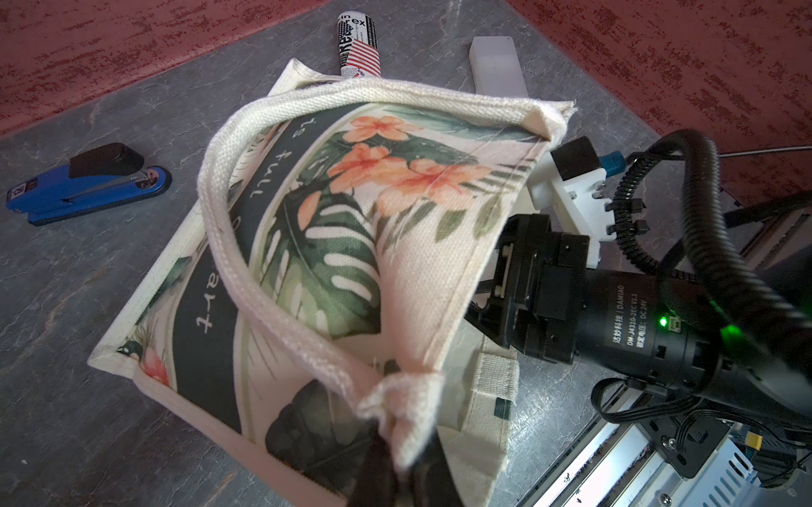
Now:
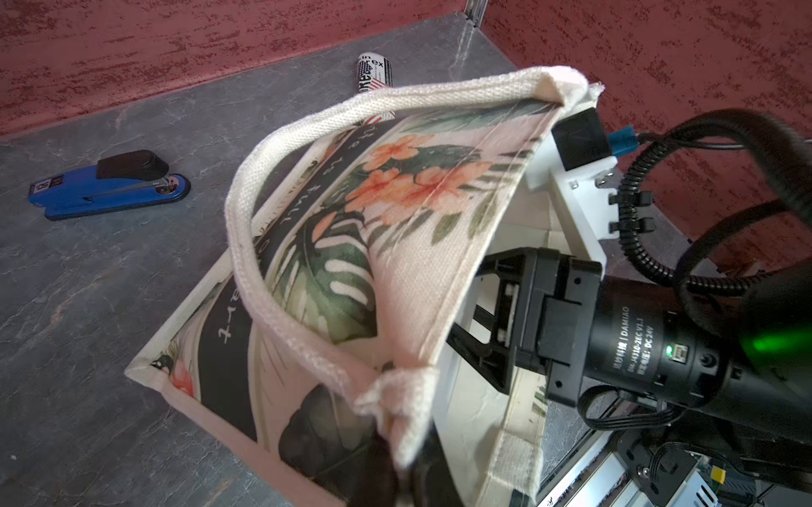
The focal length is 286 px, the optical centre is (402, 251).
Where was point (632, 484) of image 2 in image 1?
[656, 456]
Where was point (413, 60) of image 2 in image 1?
[400, 15]
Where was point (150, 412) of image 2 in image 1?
[150, 411]
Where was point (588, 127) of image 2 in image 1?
moved
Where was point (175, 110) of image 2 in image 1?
[149, 99]
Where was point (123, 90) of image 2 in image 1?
[94, 82]
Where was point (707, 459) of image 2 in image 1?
[741, 426]
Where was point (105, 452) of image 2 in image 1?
[110, 452]
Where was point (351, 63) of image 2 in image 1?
[331, 26]
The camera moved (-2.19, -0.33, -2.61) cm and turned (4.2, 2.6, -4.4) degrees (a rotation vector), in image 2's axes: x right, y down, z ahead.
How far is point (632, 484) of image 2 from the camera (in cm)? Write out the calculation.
Match in image 1: (656, 456)
Lens distortion: small, but non-square pixels can throw off triangulation
Depth ≈ 32.1 cm
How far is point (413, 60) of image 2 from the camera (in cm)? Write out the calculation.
Match in image 1: (400, 15)
Lens distortion: small, but non-square pixels can throw off triangulation
Depth ≈ 56.6 cm
